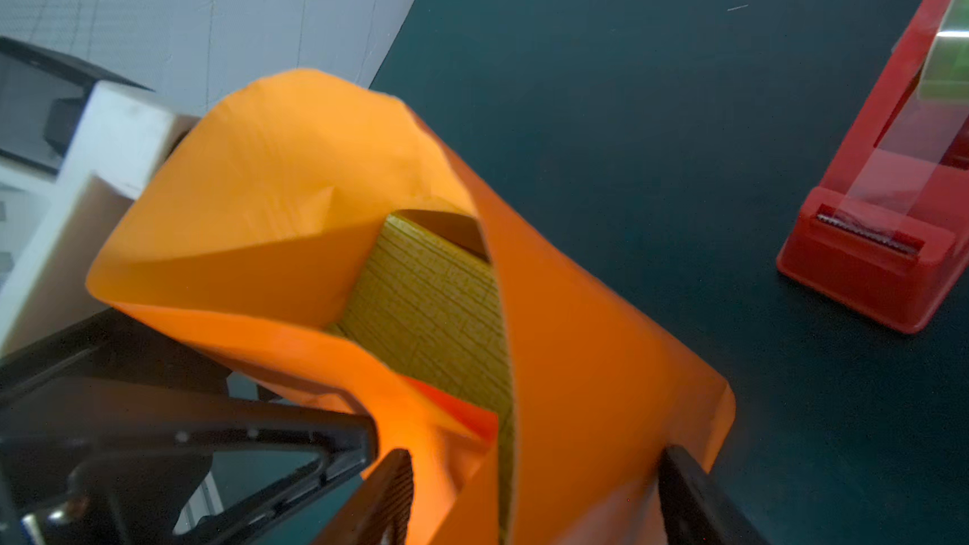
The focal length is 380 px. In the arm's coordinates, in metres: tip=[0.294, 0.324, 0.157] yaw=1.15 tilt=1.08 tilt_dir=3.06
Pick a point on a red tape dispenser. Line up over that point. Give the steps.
Red tape dispenser: pixel (924, 160)
Spot straight below the gripper: (670, 474)
Error right in the image ≈ 0.128 m
Error up in the image ≈ 0.097 m
Image right, in the arm's axes = (cos(yaw), sin(yaw)) = (cos(1.15), sin(1.15)) = (0.408, 0.913)
Image up, in the arm's axes = (-sin(yaw), cos(yaw)) = (-0.913, 0.408)
Move = error right * image right + error up * image up = 0.128 * (0.408, 0.913) + 0.097 * (-0.913, 0.408) = (-0.036, 0.156) m
Target = tip + move = (0.294, 0.324) + (-0.036, 0.156) = (0.258, 0.480) m
Distance to move = sqrt((-0.036)^2 + 0.156^2) = 0.160 m
Lined up to begin with (within 0.02 m)? 0.160 >= 0.02, so no
